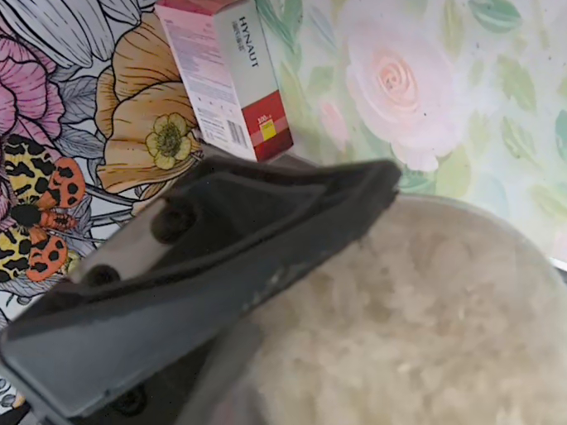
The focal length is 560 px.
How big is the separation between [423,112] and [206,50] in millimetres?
214

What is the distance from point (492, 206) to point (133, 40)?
44.2 cm

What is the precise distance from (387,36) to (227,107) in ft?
0.629

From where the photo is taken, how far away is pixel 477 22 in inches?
13.13

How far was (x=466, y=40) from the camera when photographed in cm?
34.6

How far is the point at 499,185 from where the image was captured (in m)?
0.376

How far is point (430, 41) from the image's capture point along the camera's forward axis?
37.1 cm

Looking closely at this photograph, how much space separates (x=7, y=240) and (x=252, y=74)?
0.315 m

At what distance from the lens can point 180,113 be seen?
2.345 feet

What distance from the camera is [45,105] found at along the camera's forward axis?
2.094 ft

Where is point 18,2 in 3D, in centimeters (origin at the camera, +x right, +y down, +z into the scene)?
(-23.2, -17.5, 60.6)

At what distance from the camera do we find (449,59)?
1.193ft

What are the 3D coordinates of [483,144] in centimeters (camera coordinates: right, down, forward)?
(13.9, -4.4, 37.1)

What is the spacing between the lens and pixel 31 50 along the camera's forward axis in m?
0.622

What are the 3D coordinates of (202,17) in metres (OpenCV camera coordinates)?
(-0.059, -0.146, 0.507)

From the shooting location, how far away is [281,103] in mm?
549
